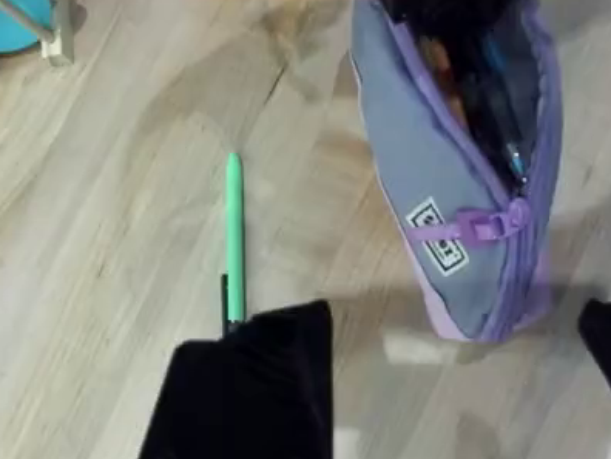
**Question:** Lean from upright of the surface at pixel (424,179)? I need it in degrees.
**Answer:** 45

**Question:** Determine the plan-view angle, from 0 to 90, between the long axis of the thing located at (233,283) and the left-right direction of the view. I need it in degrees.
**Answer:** 88

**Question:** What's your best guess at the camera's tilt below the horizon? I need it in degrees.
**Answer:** 72

